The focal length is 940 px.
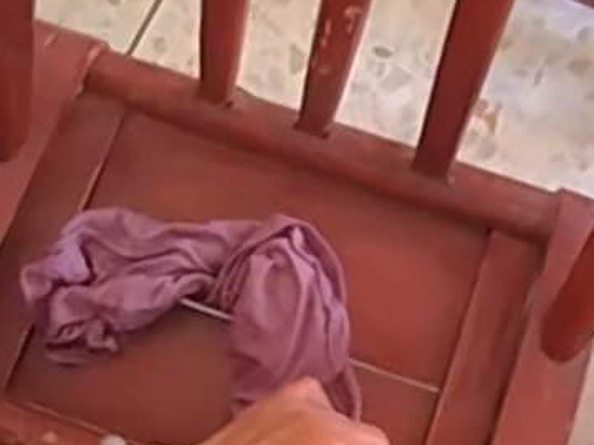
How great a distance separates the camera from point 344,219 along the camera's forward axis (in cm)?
57.5

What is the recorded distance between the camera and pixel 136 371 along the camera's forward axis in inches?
21.51

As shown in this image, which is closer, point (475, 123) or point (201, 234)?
point (201, 234)

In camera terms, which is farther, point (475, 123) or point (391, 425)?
point (475, 123)

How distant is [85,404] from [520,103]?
0.528m

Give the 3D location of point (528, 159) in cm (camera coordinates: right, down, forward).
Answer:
(21.4, -5.8, 86.9)

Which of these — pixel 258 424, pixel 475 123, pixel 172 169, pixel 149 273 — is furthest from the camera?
pixel 475 123

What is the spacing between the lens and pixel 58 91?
0.569 meters

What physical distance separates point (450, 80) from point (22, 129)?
245 mm

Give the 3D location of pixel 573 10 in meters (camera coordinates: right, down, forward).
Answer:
(0.264, -0.202, 0.906)

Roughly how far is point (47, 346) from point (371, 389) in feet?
0.613

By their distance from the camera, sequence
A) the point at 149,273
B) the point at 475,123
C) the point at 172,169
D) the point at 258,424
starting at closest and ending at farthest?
1. the point at 258,424
2. the point at 149,273
3. the point at 172,169
4. the point at 475,123

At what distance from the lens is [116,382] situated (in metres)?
0.543

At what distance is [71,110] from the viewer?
583 millimetres

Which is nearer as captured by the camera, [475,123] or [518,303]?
[518,303]

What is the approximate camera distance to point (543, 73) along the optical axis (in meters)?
0.895

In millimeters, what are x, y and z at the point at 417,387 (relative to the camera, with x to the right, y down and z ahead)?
(70, 96, 541)

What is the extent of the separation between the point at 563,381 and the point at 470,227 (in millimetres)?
105

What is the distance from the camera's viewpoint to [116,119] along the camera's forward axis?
0.582 meters

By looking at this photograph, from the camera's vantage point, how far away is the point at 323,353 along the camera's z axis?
0.521 meters

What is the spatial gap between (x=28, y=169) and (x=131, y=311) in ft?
0.372

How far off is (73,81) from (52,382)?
7.17 inches

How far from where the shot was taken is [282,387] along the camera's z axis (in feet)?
1.677
